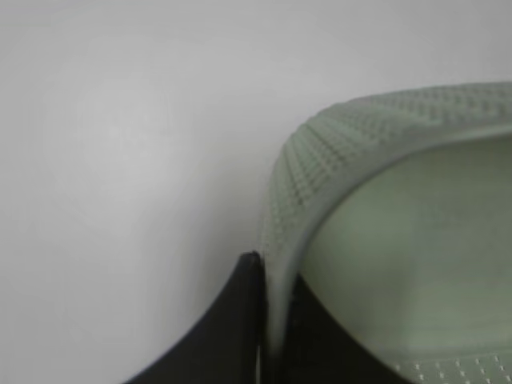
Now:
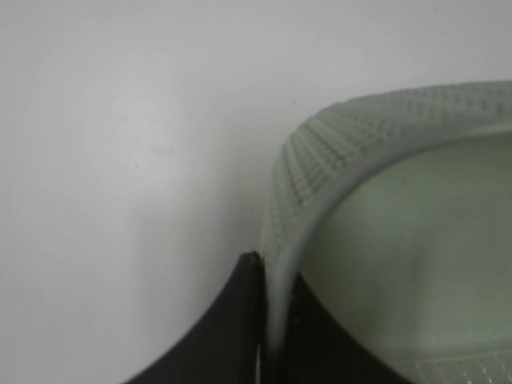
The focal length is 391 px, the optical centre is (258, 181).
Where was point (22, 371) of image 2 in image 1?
[45, 320]
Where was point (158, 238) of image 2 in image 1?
[158, 208]
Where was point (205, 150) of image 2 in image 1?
[195, 137]
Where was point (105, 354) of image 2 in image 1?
[114, 304]
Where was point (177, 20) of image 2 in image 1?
[173, 35]
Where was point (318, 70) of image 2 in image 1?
[285, 75]
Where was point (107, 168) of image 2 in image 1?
[117, 151]
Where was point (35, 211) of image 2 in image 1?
[58, 186]
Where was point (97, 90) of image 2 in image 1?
[109, 89]
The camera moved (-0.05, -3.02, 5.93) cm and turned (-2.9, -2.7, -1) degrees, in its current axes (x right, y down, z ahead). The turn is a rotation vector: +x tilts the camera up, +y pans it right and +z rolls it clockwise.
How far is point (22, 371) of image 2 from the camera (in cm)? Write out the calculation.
In image 1: (45, 320)
Lens distortion: small
With the camera's turn undone = (45, 320) rotated by (2.9, 2.7, 1) degrees = (69, 292)
Parallax in y = 292 − 371 = -79 px
Pixels from centre = 292 − 181 = 111 px
Depth = (focal length × move down − pixels from centre × move ahead) / parallax = (391 × (-3.02) − 111 × 5.93) / (-79) = (-1180.82 − 658.23) / (-79) = -1839.05 / (-79) = 23.3 cm
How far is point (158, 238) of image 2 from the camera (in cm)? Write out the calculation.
In image 1: (158, 208)
Lens distortion: small
With the camera's turn undone = (158, 208) rotated by (2.9, 2.7, 1) degrees = (177, 186)
Parallax in y = 186 − 238 = -52 px
Pixels from centre = 186 − 181 = 5 px
Depth = (focal length × move down − pixels from centre × move ahead) / parallax = (391 × (-3.02) − 5 × 5.93) / (-52) = (-1180.82 − 29.65) / (-52) = -1210.47 / (-52) = 23.3 cm
